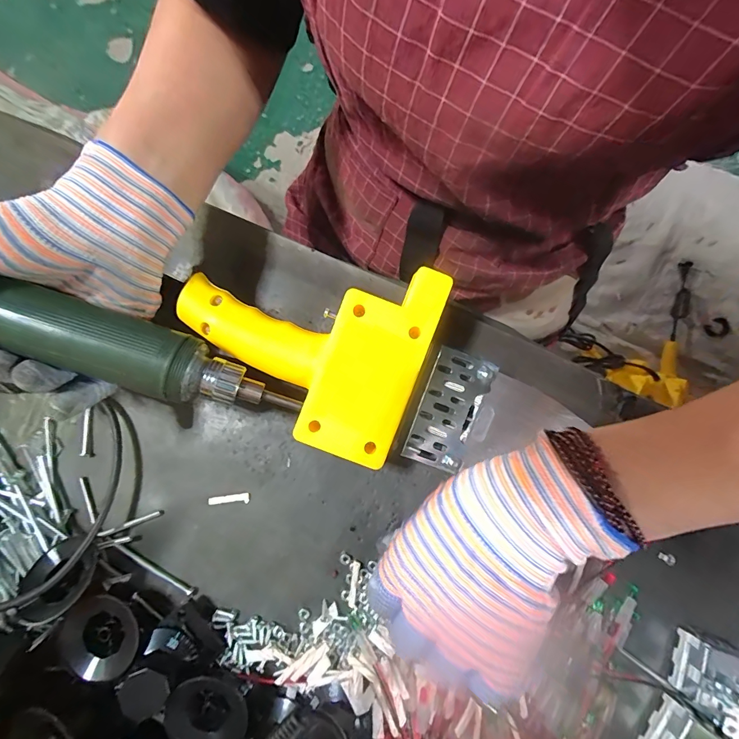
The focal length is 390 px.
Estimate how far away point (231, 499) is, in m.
0.27
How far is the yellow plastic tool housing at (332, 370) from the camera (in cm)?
25.2
